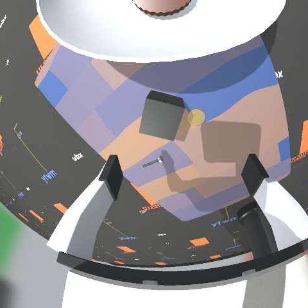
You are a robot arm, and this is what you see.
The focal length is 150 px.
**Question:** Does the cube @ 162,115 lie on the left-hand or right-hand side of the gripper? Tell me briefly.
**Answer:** Left for the cube @ 162,115.

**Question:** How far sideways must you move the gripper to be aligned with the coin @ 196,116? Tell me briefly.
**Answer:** 0.8 inches right, approximately.

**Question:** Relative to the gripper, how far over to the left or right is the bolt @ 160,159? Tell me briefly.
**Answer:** Something like 1.0 inches left.

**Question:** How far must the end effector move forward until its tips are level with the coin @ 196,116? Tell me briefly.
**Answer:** About 3.2 inches along the axis.

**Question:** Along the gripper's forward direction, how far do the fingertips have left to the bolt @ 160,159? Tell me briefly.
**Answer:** Roughly 2.9 inches.

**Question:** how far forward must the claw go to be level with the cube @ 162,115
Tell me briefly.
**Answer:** 1.9 inches or so.

